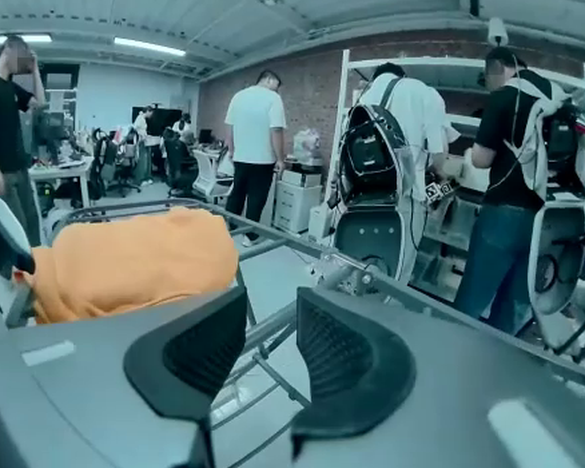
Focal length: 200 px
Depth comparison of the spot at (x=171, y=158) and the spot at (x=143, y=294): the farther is the spot at (x=171, y=158).
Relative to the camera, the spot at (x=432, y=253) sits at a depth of 1.39 meters.
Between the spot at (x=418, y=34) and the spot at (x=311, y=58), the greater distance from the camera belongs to the spot at (x=311, y=58).
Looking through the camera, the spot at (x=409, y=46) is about 1.42 meters away.
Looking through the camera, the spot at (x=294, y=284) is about 1.68 meters away.
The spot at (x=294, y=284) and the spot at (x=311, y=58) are 2.85 meters apart.
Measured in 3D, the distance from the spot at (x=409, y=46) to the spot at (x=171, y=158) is 3.31 meters.
